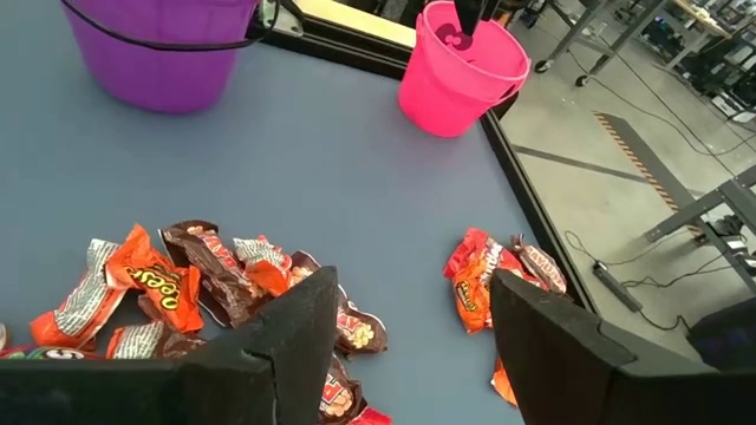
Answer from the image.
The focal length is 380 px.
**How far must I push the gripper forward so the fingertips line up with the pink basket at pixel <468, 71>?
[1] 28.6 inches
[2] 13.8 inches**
[2] 13.8 inches

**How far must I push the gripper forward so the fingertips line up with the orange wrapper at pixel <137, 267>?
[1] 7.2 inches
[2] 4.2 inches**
[2] 4.2 inches

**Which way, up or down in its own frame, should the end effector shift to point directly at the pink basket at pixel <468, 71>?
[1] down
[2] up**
[2] up

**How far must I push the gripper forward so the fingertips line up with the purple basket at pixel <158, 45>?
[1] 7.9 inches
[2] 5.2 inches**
[1] 7.9 inches

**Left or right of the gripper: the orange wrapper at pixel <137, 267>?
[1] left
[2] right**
[1] left

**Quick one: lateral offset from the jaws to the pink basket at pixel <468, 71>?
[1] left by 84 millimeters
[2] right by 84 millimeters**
[2] right by 84 millimeters

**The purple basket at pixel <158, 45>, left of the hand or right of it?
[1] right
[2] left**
[2] left

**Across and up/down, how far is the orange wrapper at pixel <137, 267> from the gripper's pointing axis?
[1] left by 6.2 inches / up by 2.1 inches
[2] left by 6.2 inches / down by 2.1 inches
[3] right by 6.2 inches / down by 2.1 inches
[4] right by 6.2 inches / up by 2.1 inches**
[2] left by 6.2 inches / down by 2.1 inches

